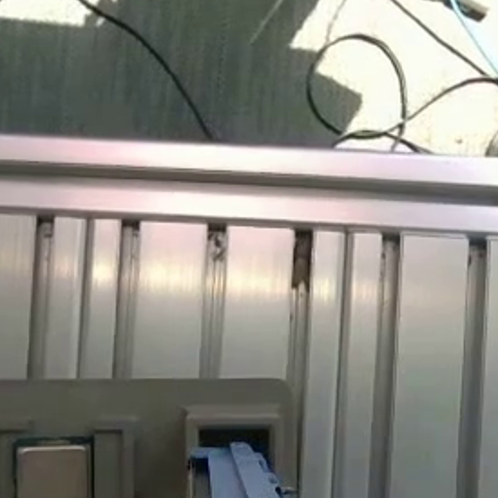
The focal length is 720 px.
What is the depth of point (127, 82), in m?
1.181
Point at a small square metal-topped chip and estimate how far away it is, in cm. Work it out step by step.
Pixel: (51, 471)
Endpoints: (17, 479), (89, 479)
Span in pixels = 89 - 17 = 72 px
Real span ≈ 3.1 cm
Distance from the camera = focal length · real span / span in pixels = 720 · 3.1 / 72 = 31.0 cm
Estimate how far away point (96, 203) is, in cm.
33.5
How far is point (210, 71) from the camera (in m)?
1.178
